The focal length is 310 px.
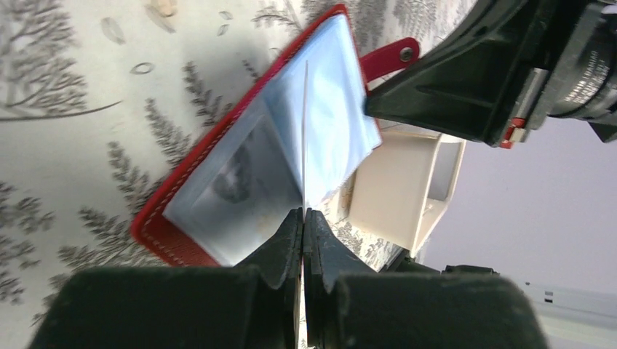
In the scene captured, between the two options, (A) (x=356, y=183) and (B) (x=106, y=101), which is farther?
(A) (x=356, y=183)

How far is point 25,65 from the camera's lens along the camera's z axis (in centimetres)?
7.3

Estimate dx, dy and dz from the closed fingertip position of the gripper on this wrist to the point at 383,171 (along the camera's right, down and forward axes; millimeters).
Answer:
(60, -23, 94)

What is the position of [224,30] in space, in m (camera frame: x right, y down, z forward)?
(-0.033, -0.056, 0.118)

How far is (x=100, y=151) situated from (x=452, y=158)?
0.424 meters

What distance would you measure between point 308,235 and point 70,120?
7.6cm

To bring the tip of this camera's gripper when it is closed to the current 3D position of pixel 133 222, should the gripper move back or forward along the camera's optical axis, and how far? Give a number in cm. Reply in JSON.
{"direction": "back", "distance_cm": 4.4}

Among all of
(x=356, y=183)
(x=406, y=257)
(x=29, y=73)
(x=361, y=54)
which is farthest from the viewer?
(x=406, y=257)

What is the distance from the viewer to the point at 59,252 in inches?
3.46

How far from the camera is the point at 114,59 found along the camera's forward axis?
89 millimetres

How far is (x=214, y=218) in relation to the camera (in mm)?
130

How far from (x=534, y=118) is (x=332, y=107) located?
121 mm

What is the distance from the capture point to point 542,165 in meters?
0.660

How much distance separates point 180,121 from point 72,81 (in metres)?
0.035

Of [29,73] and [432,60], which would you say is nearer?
[29,73]

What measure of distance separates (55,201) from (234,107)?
71mm

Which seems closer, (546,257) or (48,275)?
(48,275)

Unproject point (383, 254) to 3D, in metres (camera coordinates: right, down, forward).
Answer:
(0.100, 0.106, 0.428)

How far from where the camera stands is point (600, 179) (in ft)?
2.015

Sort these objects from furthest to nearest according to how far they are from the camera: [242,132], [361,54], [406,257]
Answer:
[406,257] > [361,54] > [242,132]

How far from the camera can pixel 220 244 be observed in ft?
0.441

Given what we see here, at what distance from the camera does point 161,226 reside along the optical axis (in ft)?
0.367

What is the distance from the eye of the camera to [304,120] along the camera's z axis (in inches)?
6.50

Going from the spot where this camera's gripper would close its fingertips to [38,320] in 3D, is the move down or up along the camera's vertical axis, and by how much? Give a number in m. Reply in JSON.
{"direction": "down", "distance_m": 0.022}

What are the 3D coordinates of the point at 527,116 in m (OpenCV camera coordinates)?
(0.131, -0.037, 0.187)

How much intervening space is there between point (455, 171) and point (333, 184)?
0.301 metres

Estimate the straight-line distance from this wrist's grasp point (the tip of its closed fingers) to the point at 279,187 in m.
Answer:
0.022
